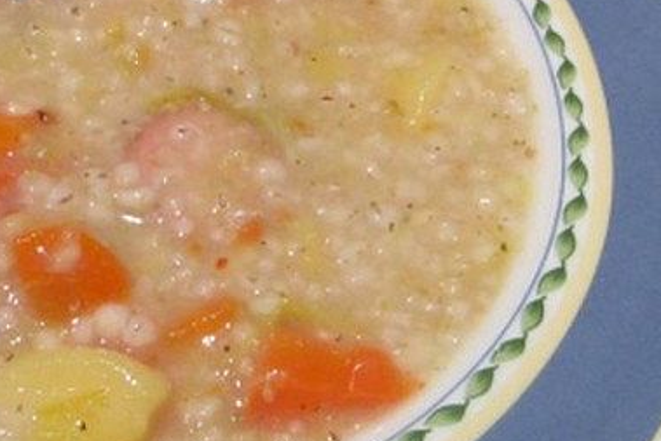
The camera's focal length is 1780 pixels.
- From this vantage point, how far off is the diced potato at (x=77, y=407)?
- Its depth is about 30 centimetres.
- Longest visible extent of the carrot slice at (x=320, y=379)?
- Roughly 3 centimetres at its longest.
